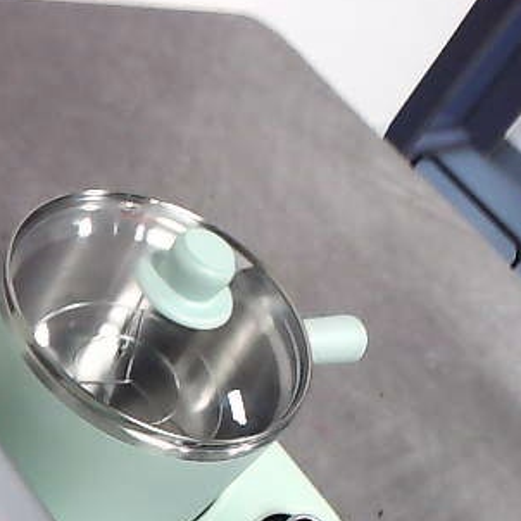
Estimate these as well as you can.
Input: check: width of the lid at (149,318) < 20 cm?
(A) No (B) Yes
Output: (B)
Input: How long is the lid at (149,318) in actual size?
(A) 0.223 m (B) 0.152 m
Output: (B)
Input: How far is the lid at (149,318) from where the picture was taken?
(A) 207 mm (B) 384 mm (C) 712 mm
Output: (B)
